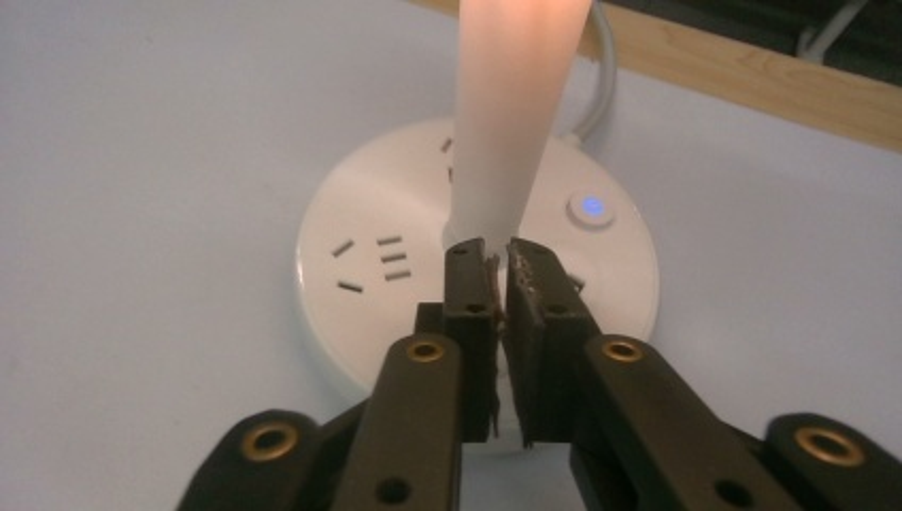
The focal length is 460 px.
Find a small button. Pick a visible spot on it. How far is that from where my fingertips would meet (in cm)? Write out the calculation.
Where the fingertips would meet: pixel (486, 282), depth: about 11.2 cm
Small button: pixel (590, 211), depth: about 15.5 cm
Forward = object depth - fingertip depth = 15.5 - 11.2 = 4.3 cm
Right of the fingertips: about 3.8 cm
Down from the fingertips: about -2.1 cm
Total distance = sqrt(forward^2 + right^2 + down^2) = sqrt(4.3^2 + 3.8^2 + (-2.1)^2) = 6.1 cm
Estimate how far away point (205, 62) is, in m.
0.227
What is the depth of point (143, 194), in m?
0.183
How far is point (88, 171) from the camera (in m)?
0.188
